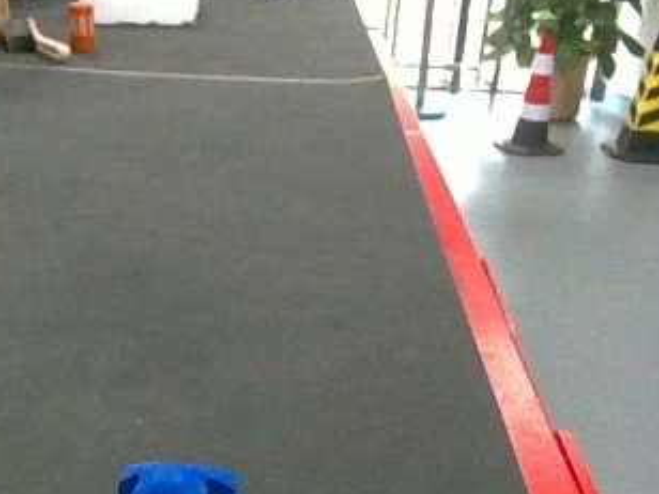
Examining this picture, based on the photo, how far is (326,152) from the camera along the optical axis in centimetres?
105.8

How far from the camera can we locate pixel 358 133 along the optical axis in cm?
113.5

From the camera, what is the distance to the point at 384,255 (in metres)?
0.775

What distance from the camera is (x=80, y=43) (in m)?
1.553

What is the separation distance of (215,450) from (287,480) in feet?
0.158

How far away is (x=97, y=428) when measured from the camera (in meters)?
0.483

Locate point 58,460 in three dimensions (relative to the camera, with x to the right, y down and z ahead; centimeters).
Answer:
(-14.8, 11.7, 45.1)

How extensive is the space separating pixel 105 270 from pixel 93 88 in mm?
667

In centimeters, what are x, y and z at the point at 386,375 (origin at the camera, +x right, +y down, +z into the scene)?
(3.7, 8.6, 56.7)

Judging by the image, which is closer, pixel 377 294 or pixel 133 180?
pixel 377 294

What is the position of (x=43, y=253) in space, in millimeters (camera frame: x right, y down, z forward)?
(-247, 5, 729)

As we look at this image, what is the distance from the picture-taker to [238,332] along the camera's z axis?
61.2 cm

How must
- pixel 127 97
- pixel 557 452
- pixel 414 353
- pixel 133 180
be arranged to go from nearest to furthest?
pixel 557 452 < pixel 414 353 < pixel 133 180 < pixel 127 97

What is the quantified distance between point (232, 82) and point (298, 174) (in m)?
0.462

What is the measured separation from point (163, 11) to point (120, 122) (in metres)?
0.848

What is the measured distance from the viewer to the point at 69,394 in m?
0.515

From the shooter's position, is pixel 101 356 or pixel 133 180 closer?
pixel 101 356

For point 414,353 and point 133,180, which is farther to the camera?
point 133,180

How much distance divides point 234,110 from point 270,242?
47.7cm

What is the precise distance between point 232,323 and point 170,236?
18.4 centimetres

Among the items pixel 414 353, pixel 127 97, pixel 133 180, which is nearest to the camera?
pixel 414 353

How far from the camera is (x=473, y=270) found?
753 mm

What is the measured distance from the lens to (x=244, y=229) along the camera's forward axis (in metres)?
0.812
